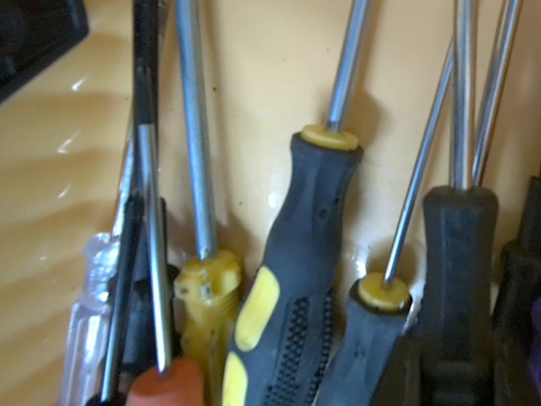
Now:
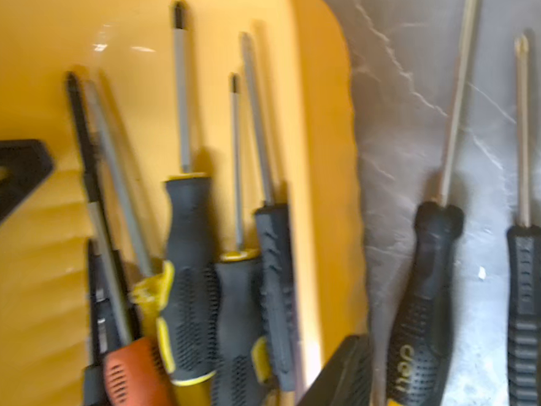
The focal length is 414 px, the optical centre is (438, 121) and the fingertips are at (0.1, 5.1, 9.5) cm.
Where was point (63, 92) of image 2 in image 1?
out of view
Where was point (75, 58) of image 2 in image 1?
out of view
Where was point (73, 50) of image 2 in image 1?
out of view
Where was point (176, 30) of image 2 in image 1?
out of view
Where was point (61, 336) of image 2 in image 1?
[34, 304]
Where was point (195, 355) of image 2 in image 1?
out of view
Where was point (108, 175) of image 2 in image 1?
[169, 61]
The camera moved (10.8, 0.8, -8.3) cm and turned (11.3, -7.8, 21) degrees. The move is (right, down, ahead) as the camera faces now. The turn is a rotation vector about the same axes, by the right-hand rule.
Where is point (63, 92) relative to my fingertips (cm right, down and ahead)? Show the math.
In image 1: out of view, so can't triangulate
Depth by eye ≈ 19.6 cm
Right of the camera ≈ -17.9 cm
Down from the camera ≈ -1.3 cm
Offset = (right, down, depth) − fingertips = (-17.9, -1.3, 19.6) − (0.1, 5.1, 9.5) = (-18.0, -6.4, 10.1) cm
Between the fingers? no
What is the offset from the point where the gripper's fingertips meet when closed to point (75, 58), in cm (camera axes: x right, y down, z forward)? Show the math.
In image 1: out of view, so can't triangulate
Depth by eye ≈ 19.7 cm
Right of the camera ≈ -17.4 cm
Down from the camera ≈ -2.8 cm
Offset = (right, down, depth) − fingertips = (-17.4, -2.8, 19.7) − (0.1, 5.1, 9.5) = (-17.5, -7.9, 10.2) cm
Between the fingers? no
